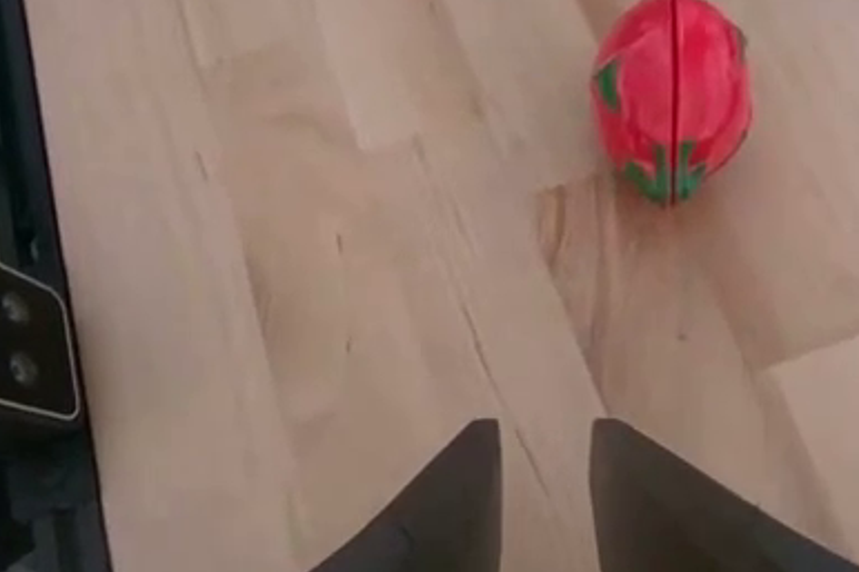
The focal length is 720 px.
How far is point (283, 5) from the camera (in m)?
0.269
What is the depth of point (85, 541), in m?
0.211
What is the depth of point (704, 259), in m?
0.232
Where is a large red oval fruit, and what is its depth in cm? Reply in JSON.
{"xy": [673, 70], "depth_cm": 20.1}
